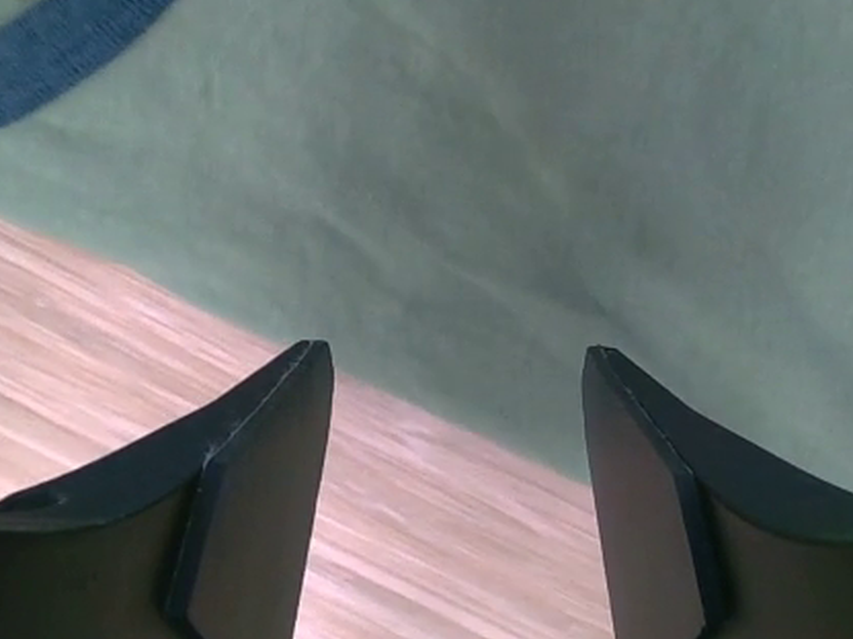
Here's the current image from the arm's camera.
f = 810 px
Operator: Please estimate how far the cloth near x=706, y=74 lies ahead of the gripper tips along its pointing axis. Report lengths in cm. Format: JSON
Robot: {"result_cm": 5.6}
Operator: Relative to the gripper, how far over to the left or right is the cloth near x=706, y=74, in cm? Format: JSON Positive means right.
Robot: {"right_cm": 5.2}
